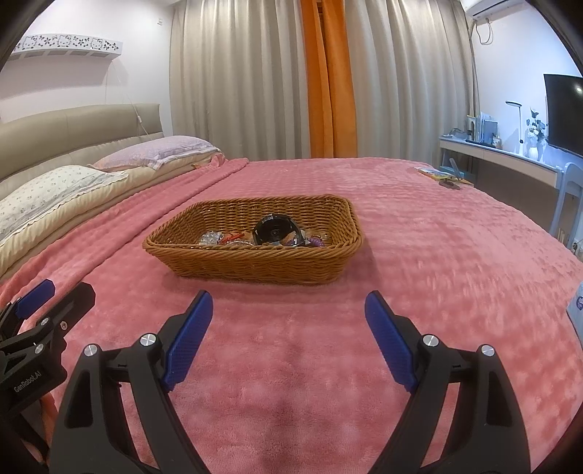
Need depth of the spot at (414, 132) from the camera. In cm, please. 170 centimetres
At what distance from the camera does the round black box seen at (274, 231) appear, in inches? 12 inches
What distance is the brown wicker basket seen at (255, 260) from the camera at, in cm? 24 centimetres
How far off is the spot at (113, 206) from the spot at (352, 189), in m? 0.75 metres
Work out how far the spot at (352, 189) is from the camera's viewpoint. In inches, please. 25 inches
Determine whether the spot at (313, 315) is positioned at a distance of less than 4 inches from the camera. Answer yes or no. No
